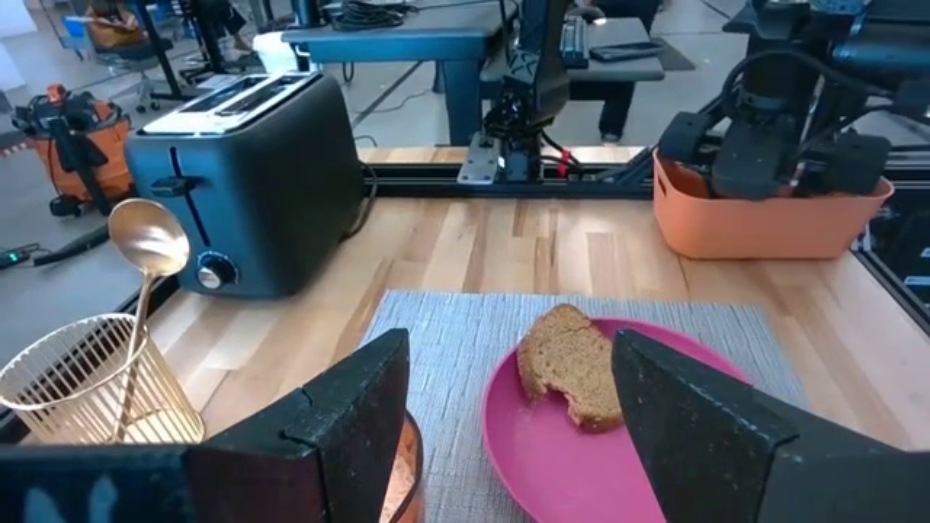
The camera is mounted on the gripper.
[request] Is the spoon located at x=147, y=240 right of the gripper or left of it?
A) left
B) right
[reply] A) left
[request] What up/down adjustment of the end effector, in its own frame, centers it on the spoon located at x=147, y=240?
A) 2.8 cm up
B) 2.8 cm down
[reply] B) 2.8 cm down
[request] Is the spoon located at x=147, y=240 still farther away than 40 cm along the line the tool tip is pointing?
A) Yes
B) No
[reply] B) No
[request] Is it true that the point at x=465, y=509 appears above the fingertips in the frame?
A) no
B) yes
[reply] A) no
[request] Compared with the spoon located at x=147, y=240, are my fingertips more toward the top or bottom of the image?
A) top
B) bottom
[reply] B) bottom
